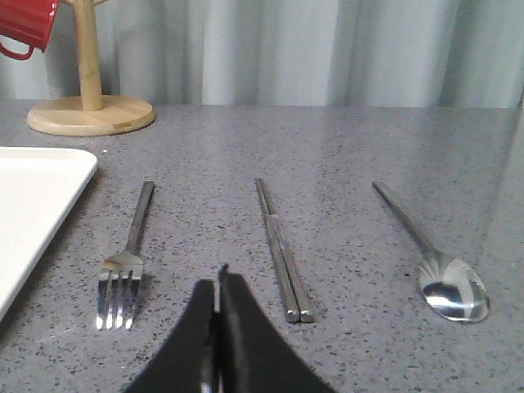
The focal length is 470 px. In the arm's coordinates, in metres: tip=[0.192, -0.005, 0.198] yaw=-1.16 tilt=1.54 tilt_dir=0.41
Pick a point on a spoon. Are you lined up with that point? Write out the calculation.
Spoon: pixel (436, 260)
Where the gripper would land if lowered vertically: below the image
Error right in the image: about 0.138 m
Error up in the image: about 0.172 m
Image right, in the arm's axes = (cos(yaw), sin(yaw)) = (cos(-1.16), sin(-1.16)) = (0.399, -0.917)
Image up, in the arm's axes = (-sin(yaw), cos(yaw)) = (0.917, 0.399)
Move = error right * image right + error up * image up = 0.138 * (0.399, -0.917) + 0.172 * (0.917, 0.399) = (0.213, -0.058) m
New position = tip + move = (0.192, -0.005) + (0.213, -0.058) = (0.405, -0.063) m
Distance to move = sqrt(0.213^2 + (-0.058)^2) = 0.221 m
Lined up (within 0.02 m)? 0.221 >= 0.02, so no
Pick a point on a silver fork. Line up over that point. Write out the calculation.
Silver fork: pixel (126, 260)
Where the gripper would land if lowered vertically: below the image
Error right in the image: about -0.056 m
Error up in the image: about 0.145 m
Image right, in the arm's axes = (cos(yaw), sin(yaw)) = (cos(-1.16), sin(-1.16)) = (0.399, -0.917)
Image up, in the arm's axes = (-sin(yaw), cos(yaw)) = (0.917, 0.399)
Move = error right * image right + error up * image up = -0.056 * (0.399, -0.917) + 0.145 * (0.917, 0.399) = (0.111, 0.109) m
New position = tip + move = (0.192, -0.005) + (0.111, 0.109) = (0.303, 0.104) m
Distance to move = sqrt(0.111^2 + 0.109^2) = 0.156 m
Lined up before the move (within 0.02 m)? 0.156 >= 0.02, so no
